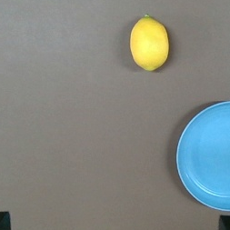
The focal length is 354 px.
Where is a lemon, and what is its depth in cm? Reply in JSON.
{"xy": [150, 43], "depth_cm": 55.7}
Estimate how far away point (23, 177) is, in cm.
65.3
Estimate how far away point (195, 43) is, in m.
0.622
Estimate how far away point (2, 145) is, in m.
0.646
